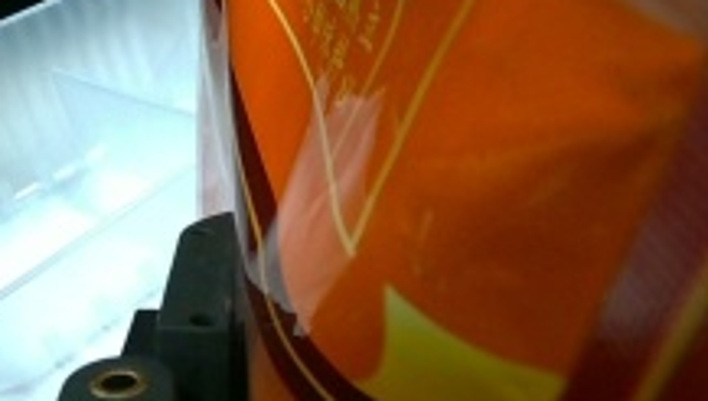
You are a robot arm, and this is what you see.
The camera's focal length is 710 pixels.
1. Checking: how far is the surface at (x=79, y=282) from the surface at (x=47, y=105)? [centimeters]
15.0cm
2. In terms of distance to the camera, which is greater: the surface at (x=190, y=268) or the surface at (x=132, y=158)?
the surface at (x=132, y=158)
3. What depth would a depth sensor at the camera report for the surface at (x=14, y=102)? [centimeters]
35.4cm
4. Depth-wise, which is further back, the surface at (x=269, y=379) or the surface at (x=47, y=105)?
the surface at (x=47, y=105)
